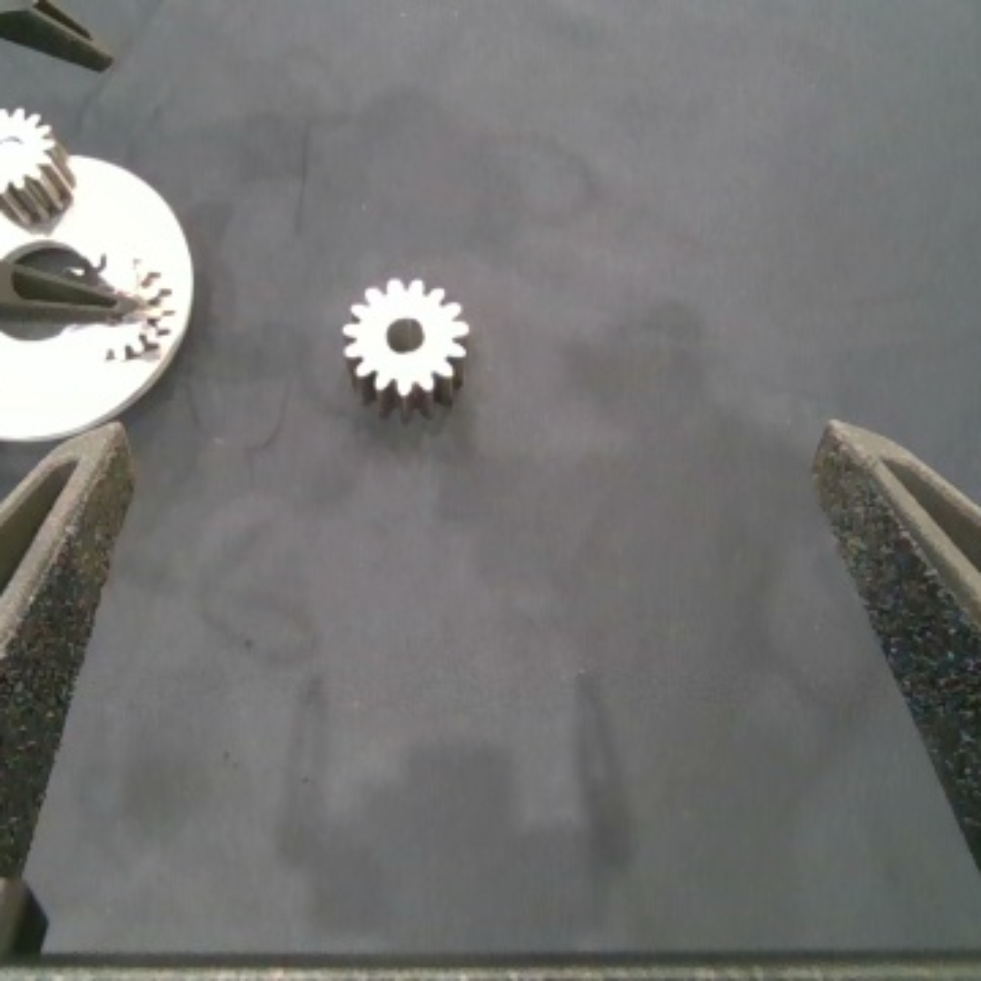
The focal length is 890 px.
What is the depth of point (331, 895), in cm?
33.3
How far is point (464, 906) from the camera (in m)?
0.329
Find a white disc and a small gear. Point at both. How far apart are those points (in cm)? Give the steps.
White disc: pixel (61, 391), depth ≈ 38.1 cm
Small gear: pixel (407, 352), depth ≈ 35.2 cm
Offset across the image ≈ 14.9 cm
Depth offset = 38.1 - 35.2 = 2.9 cm
Distance = √(offset across the image² + depth offset²) = √(14.9² + 2.9²) = 15.2 cm
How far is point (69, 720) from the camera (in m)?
0.354
